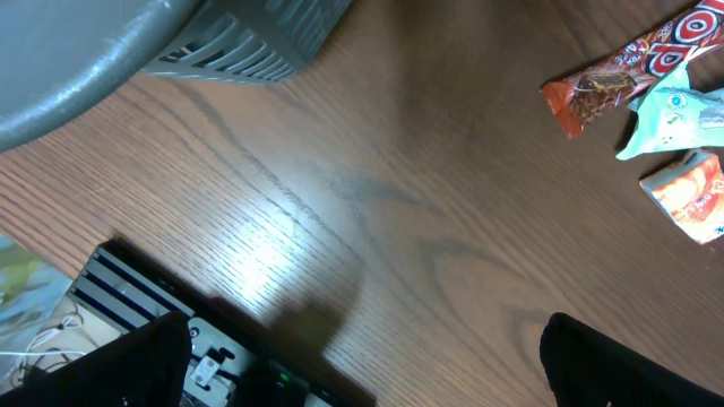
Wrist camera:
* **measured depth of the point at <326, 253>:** 34.3 centimetres.
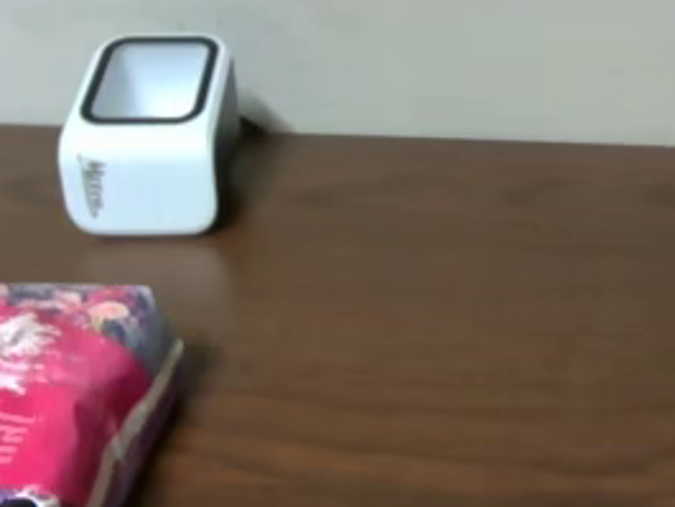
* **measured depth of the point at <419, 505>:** 30.6 centimetres.
